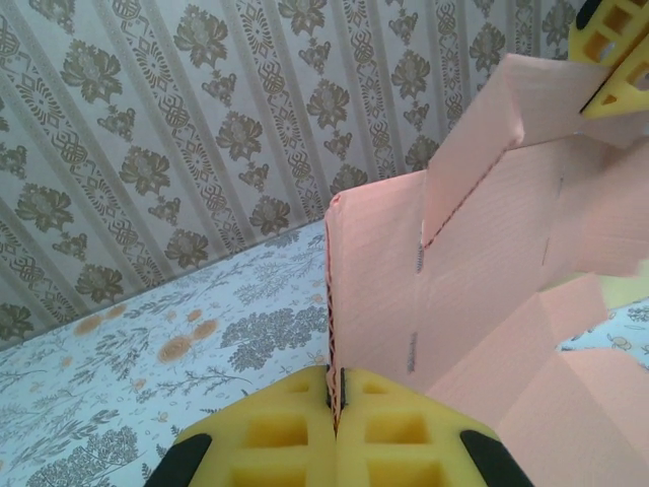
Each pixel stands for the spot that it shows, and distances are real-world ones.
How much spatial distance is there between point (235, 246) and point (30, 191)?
286 millimetres

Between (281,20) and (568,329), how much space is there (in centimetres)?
49.4

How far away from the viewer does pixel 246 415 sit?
0.070m

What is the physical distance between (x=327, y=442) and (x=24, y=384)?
58.6cm

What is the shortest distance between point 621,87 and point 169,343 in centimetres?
48.4

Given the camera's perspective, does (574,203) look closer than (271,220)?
Yes

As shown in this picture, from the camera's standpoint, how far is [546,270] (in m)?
0.254

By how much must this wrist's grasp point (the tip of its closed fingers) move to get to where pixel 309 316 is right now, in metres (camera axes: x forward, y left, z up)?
(0.364, 0.023, -0.049)

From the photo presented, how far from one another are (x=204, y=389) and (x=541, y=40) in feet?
2.429

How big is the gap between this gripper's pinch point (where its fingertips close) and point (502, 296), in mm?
157

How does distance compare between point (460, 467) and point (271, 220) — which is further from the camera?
point (271, 220)

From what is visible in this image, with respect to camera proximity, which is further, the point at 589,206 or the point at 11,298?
the point at 11,298

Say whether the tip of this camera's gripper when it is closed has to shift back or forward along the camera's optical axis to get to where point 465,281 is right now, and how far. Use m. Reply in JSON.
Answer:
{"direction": "forward", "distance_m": 0.088}

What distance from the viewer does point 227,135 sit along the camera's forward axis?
56.9 centimetres

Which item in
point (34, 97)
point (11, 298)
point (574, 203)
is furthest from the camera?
point (11, 298)

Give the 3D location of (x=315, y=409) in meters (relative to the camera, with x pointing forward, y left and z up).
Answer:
(0.071, 0.002, -0.030)

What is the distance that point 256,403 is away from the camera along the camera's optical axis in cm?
7.4

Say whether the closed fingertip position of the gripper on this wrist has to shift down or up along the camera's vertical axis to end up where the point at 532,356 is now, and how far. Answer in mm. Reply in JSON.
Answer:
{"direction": "down", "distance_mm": 38}

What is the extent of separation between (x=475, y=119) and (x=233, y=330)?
1.363 ft

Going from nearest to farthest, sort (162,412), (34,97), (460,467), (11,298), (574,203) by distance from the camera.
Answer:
1. (460,467)
2. (574,203)
3. (162,412)
4. (34,97)
5. (11,298)

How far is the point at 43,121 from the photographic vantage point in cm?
49.0

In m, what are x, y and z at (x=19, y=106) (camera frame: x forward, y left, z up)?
(0.475, 0.375, 0.168)

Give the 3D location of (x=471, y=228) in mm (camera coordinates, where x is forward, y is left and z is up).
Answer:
(174, -63, 7)

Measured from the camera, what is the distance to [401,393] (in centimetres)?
7.7

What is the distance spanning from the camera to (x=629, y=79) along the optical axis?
166 mm

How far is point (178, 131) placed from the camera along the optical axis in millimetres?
545

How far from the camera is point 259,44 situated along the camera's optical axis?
528 millimetres
